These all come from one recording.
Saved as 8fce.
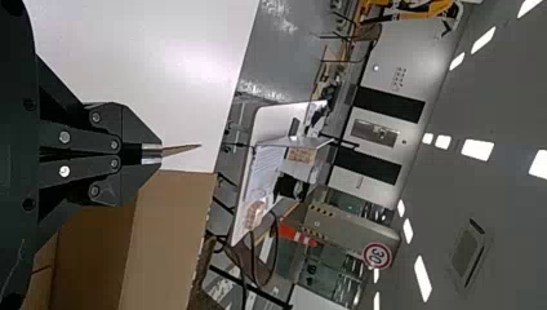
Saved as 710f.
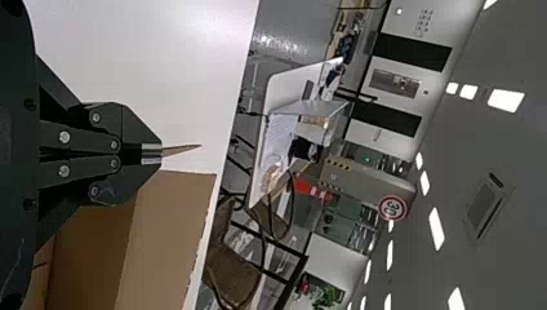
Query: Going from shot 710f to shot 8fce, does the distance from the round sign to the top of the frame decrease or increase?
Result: increase
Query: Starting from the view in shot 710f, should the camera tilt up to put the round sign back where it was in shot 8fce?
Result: yes
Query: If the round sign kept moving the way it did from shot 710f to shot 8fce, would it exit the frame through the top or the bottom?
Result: the bottom
